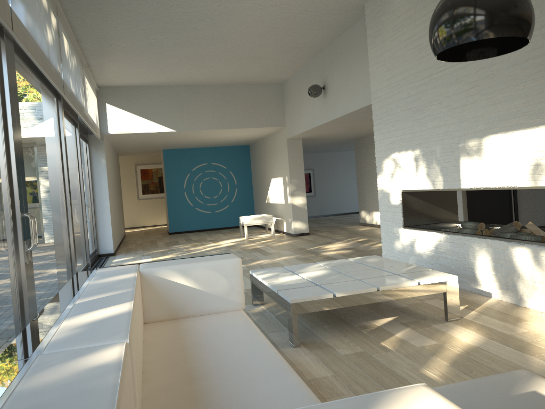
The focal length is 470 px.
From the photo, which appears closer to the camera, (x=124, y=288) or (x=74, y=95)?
(x=124, y=288)

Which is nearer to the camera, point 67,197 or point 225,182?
point 67,197

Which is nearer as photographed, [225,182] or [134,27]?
[134,27]

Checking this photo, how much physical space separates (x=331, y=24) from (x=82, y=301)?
527cm

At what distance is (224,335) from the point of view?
2117 mm

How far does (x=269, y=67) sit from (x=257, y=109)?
1328 mm

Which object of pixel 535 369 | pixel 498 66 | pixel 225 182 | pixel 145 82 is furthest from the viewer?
pixel 225 182

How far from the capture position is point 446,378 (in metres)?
2.35

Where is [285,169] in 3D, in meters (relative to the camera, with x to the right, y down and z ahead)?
(0.27, -0.60, 9.62)

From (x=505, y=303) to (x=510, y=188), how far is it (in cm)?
88

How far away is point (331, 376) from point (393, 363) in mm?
367

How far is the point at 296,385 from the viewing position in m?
1.54

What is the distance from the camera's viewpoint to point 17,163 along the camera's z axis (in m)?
2.88

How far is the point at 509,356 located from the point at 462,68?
2.36m

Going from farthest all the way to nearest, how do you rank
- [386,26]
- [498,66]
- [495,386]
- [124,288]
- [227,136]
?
[227,136], [386,26], [498,66], [124,288], [495,386]

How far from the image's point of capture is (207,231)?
12.3m

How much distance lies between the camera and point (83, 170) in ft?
25.5

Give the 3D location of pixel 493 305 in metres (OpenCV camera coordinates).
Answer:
(1.67, 0.81, 3.57)

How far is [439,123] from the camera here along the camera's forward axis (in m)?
4.27

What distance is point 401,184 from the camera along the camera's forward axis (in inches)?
197

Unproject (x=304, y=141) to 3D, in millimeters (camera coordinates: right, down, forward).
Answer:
(692, -1233, 10309)

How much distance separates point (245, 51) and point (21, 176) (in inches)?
185

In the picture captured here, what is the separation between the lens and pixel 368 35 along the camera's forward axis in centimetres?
546
